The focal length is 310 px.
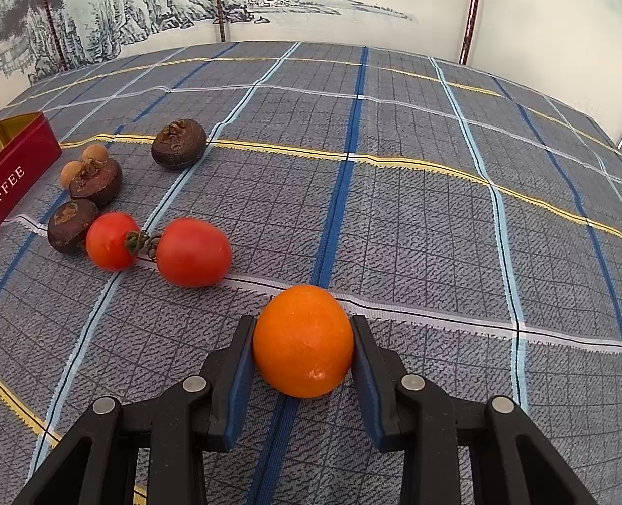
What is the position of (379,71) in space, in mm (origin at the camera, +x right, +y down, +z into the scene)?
(84, -218, 320)

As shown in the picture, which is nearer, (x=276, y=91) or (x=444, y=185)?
(x=444, y=185)

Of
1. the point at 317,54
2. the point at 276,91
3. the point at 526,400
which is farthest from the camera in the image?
the point at 317,54

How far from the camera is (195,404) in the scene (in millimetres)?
70

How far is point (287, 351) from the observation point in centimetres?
9.6

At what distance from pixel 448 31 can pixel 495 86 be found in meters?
0.19

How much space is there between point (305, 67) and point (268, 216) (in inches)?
9.99

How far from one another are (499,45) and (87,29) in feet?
3.05

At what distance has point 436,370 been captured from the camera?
0.12 metres

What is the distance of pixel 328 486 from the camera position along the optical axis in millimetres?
90

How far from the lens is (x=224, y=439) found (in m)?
0.06

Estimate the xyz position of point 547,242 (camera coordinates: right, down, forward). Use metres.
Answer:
(0.159, -0.006, 0.162)

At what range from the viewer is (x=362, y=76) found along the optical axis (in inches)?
12.04

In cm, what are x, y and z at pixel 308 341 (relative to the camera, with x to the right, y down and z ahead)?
(-0.1, 2.9, 9.7)

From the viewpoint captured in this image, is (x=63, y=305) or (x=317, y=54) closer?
(x=63, y=305)

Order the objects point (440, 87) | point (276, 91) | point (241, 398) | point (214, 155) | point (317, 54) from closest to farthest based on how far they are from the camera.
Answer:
point (241, 398) < point (214, 155) < point (276, 91) < point (440, 87) < point (317, 54)

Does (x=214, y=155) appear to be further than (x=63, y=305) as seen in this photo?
Yes

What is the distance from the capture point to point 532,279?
0.14m

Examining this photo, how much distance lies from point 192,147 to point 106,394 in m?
0.16

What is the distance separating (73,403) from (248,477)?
0.09 m

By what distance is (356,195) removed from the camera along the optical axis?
181mm

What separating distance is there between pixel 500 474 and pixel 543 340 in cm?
11.1

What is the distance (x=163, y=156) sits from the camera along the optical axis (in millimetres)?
184
